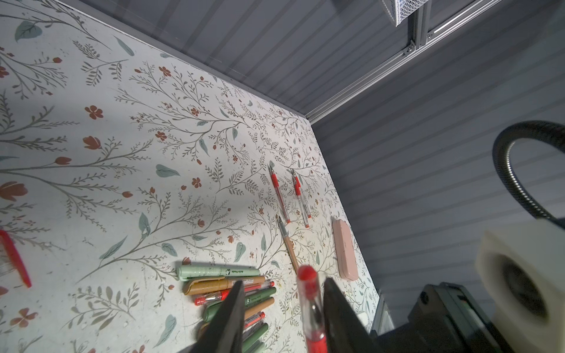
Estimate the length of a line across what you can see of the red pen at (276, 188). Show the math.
Physical span ≈ 13.7 cm
Edges: (269, 165), (289, 223)
Apparent span = √((289 − 269)² + (223 − 165)²) = 61 px
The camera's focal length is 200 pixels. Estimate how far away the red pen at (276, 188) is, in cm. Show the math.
Distance = focal length × physical span ÷ apparent span = 200 × 13.7 ÷ 61 = 44.9 cm
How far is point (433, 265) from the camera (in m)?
0.68
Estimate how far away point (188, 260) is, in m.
0.26
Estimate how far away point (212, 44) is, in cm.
43.1
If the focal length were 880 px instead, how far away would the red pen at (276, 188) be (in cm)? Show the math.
Distance = focal length × physical span ÷ apparent span = 880 × 13.7 ÷ 61 = 197.6 cm
